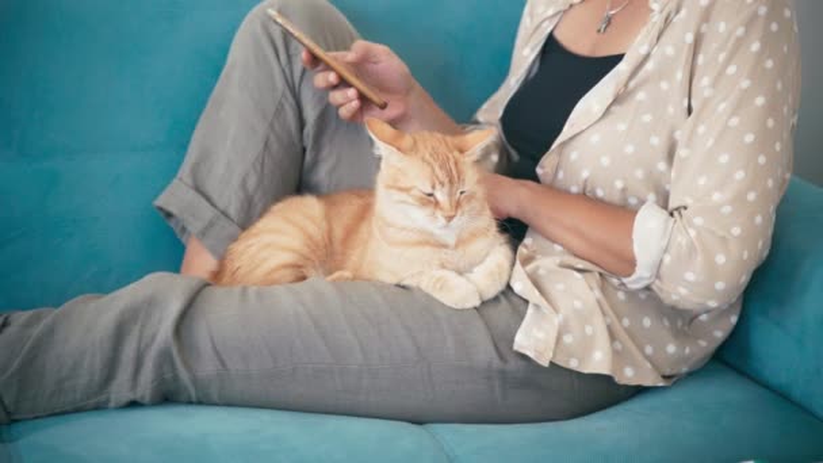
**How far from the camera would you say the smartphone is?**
roughly 111.6 cm

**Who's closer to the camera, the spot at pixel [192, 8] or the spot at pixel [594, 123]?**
the spot at pixel [594, 123]

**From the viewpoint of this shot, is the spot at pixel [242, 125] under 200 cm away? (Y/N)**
Y

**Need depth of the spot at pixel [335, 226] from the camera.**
roughly 120.9 cm

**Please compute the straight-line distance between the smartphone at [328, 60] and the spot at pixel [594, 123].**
roughly 26.2 cm

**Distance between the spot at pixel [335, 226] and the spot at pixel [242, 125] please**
roughly 14.1 cm

